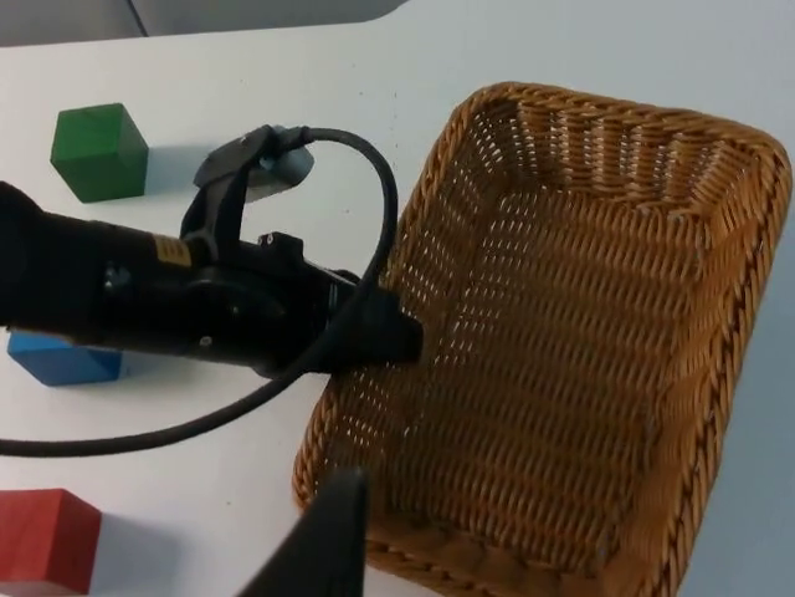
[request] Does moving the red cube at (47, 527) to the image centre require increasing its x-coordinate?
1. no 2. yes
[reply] 2
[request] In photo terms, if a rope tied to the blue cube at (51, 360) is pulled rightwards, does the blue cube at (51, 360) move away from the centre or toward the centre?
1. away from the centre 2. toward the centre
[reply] 2
